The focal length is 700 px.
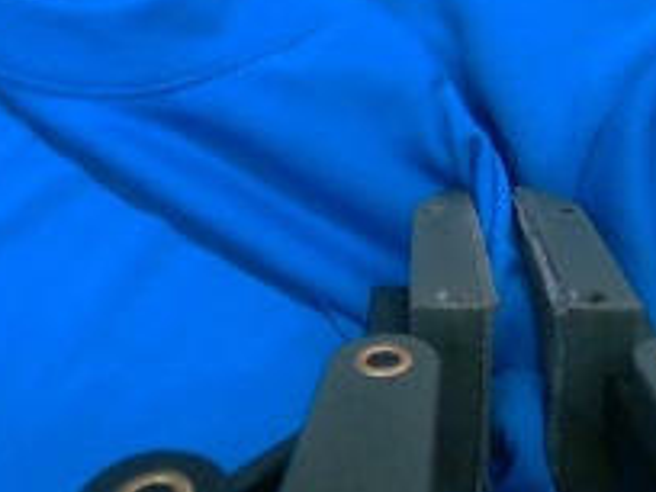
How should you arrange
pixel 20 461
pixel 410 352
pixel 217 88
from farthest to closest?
pixel 217 88 → pixel 20 461 → pixel 410 352

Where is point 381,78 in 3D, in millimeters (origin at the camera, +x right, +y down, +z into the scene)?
(9, -28, 118)

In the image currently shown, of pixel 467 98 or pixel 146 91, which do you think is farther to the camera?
pixel 146 91

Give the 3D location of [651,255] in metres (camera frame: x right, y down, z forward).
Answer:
(0.045, 0.001, 0.092)

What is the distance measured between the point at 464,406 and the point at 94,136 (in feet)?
0.317

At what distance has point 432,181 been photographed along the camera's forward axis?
11.2 centimetres

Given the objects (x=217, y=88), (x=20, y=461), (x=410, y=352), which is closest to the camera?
(x=410, y=352)

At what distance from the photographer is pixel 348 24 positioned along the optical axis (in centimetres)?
12.9

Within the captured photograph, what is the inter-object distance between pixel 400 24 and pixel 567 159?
4.6 centimetres

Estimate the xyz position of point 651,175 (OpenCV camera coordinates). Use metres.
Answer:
(0.048, -0.010, 0.097)

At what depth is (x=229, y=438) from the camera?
0.102 metres

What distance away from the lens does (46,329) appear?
0.124 metres

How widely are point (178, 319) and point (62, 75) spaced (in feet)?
0.225

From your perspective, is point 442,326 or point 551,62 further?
point 551,62

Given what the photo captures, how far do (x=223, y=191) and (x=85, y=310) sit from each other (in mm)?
30

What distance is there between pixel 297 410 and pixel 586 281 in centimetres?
4.5

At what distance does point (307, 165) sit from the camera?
118 mm

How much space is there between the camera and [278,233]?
11.8cm

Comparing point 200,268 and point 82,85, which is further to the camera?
point 82,85

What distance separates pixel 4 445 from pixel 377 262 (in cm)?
6.1

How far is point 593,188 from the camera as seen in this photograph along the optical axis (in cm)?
10.5

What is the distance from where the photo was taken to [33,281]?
0.131m

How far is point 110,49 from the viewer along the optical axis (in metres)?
0.150
